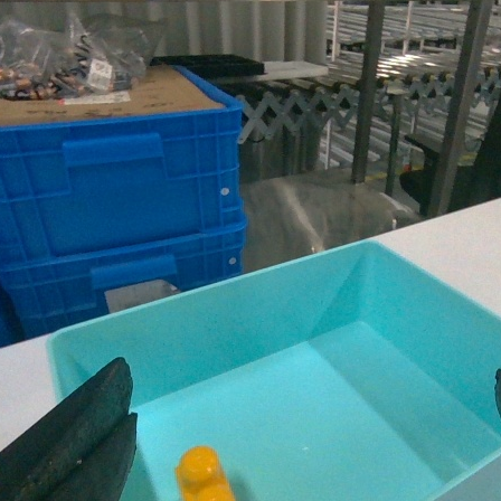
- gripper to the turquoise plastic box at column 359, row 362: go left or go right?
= right
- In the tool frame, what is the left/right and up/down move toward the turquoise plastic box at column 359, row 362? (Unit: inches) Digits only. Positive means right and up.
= [2.8, -9.8]
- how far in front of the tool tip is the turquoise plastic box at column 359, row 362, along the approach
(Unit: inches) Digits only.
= 10.4
